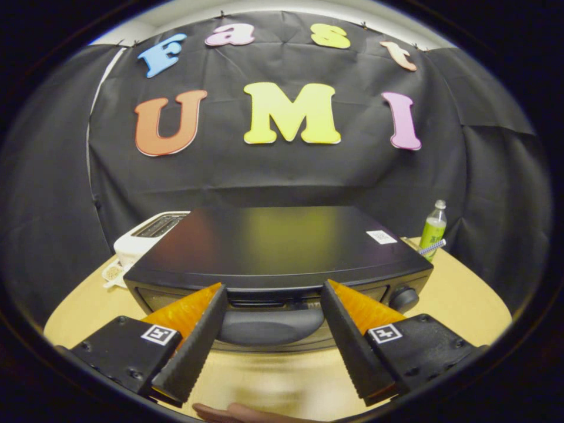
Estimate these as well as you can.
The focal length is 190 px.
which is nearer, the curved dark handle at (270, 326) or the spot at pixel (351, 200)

the curved dark handle at (270, 326)

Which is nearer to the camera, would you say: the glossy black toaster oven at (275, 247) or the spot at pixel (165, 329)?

the spot at pixel (165, 329)

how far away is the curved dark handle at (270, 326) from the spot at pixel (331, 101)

29.2 inches

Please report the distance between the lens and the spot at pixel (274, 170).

23.7 inches

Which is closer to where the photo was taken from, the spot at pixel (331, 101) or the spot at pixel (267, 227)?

the spot at pixel (267, 227)

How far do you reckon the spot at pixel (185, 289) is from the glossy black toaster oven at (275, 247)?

3.9 inches

